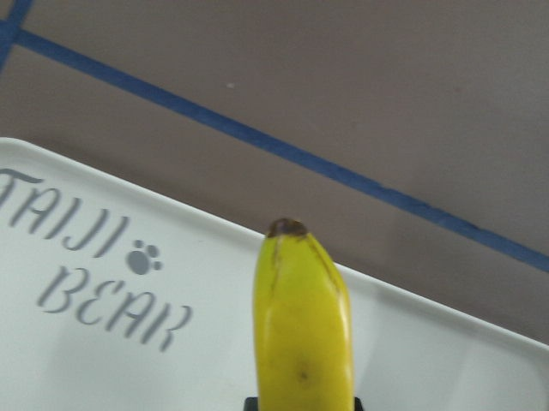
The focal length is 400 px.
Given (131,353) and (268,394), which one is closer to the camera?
(268,394)

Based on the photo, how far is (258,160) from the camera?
0.784 feet

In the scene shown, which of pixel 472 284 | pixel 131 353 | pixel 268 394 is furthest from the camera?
pixel 472 284

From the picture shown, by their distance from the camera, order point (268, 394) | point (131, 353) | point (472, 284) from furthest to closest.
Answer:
point (472, 284), point (131, 353), point (268, 394)

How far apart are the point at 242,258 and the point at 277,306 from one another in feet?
0.33

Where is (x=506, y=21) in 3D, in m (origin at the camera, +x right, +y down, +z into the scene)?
(0.150, -0.121, 0.257)

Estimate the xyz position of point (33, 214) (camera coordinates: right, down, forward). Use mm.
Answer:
(-135, 4, 223)

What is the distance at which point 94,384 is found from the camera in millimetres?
223

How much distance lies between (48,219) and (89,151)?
0.04 metres

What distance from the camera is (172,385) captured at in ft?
0.74

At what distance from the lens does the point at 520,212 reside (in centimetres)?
25.2

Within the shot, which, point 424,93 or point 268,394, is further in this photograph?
point 424,93

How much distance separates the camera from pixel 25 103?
22.8 cm

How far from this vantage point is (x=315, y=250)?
141mm

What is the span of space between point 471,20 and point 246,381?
0.866ft

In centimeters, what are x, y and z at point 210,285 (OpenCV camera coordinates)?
(-3.7, 4.5, 23.1)

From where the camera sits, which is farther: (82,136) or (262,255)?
(82,136)

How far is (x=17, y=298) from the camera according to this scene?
221 mm

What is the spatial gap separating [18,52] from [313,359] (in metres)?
0.23

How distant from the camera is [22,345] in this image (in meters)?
0.22

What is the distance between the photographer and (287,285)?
0.448 ft

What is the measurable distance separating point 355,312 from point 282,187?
0.09m

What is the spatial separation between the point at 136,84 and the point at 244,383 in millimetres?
185
